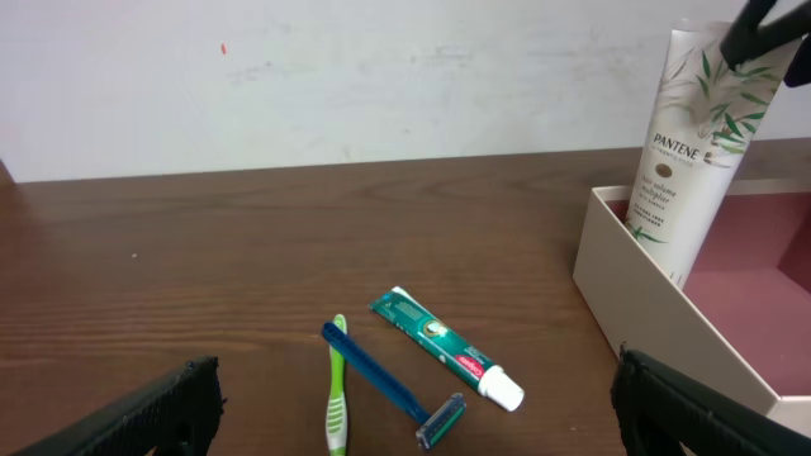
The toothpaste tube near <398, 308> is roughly 0.8 inches across.
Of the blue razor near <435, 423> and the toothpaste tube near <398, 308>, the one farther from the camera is the toothpaste tube.
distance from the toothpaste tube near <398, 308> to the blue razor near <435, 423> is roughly 4.0 inches
